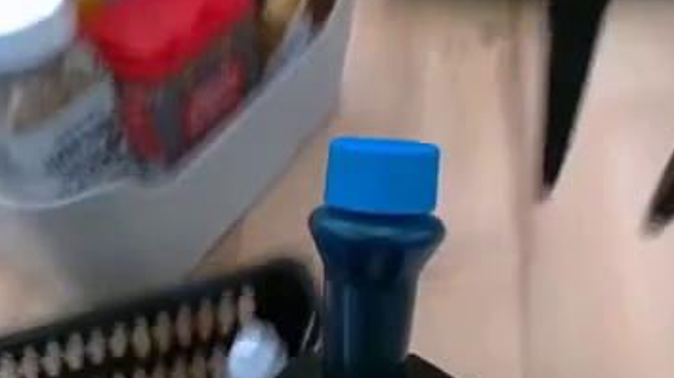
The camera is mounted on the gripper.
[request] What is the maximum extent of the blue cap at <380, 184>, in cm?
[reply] About 1.5 cm.
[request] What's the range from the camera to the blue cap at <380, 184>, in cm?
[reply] About 8.2 cm.
